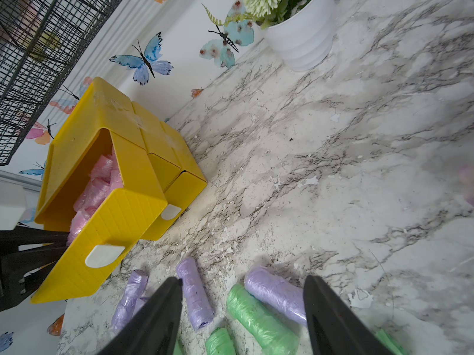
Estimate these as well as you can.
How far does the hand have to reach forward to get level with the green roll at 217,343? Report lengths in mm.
Approx. 92 mm.
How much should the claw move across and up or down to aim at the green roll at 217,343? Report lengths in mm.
Shift it 30 mm left and 239 mm down.
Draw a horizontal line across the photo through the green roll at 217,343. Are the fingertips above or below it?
The fingertips appear above the green roll at 217,343 in the photo.
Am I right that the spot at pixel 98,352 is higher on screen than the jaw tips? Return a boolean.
False.
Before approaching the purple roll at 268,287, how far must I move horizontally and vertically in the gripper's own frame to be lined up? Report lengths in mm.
It's 41 mm right and 158 mm down.
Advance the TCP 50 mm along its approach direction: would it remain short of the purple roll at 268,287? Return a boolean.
True
